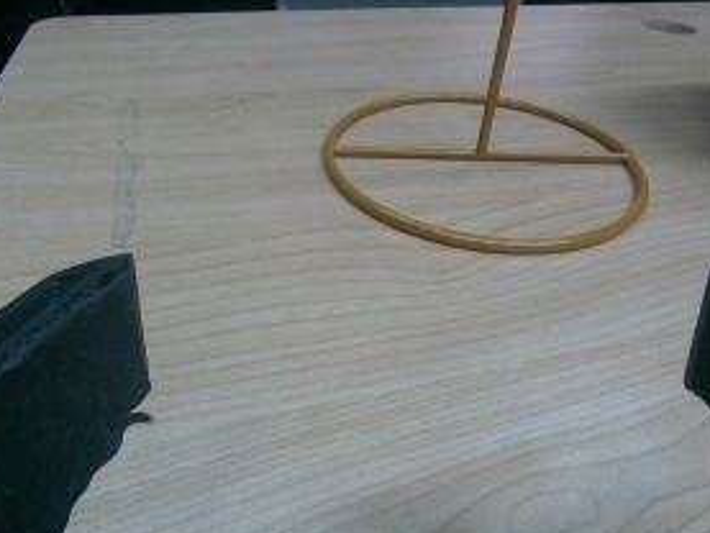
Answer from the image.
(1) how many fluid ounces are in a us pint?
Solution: there are 16 us fluid ounces in a us pint.
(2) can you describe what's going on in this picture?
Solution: a yellowish-brown ring with a bar across it and a thin rod rising from the bar sits on a light wood-grain table. dark gripper fingers poke in from the left and right edges. the table is otherwise mostly bare, with a faint smudgy strip on the left and a round grey spot near the top right corner.
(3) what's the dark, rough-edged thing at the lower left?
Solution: it looks like one of the gripper's fingers, covered in dark material.
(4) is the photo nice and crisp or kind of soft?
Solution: kind of soft and grainy
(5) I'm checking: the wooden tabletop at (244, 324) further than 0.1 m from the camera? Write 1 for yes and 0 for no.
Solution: 1
